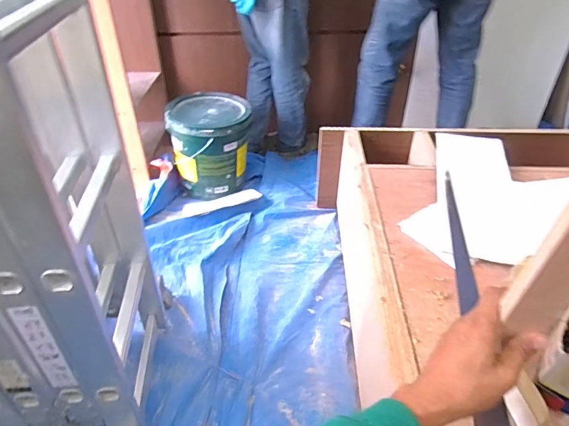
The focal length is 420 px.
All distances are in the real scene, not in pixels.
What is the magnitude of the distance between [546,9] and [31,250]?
2.086 metres

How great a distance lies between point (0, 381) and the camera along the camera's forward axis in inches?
26.14

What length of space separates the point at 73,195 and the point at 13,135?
0.359 m

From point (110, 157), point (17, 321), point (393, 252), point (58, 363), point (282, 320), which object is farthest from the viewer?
point (282, 320)

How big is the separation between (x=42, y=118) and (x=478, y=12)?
131.9cm

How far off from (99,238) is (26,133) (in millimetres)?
482

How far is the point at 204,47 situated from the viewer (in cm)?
177.8

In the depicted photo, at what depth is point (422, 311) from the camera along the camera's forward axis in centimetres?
74.7

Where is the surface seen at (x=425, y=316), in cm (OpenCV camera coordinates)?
(24.9, 18.4, 73.9)

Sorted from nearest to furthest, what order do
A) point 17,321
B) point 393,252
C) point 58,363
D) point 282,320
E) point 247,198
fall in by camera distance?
point 17,321 → point 58,363 → point 393,252 → point 282,320 → point 247,198

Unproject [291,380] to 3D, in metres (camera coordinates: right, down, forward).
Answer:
(0.016, 0.411, 1.002)

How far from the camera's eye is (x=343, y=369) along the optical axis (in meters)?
1.018

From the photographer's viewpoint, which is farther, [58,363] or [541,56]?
[541,56]

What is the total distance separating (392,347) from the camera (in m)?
0.705

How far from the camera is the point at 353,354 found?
3.428 feet

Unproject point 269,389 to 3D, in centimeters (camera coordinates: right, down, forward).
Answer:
(-3.8, 42.2, 97.5)

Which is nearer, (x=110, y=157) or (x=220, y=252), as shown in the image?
(x=110, y=157)

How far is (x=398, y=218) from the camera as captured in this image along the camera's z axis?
97.4 centimetres

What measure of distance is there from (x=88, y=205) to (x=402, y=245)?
2.022 feet

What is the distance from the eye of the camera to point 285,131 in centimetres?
178.3

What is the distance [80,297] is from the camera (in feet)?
1.892

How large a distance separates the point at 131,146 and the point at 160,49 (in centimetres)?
47.0

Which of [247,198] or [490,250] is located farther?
[247,198]
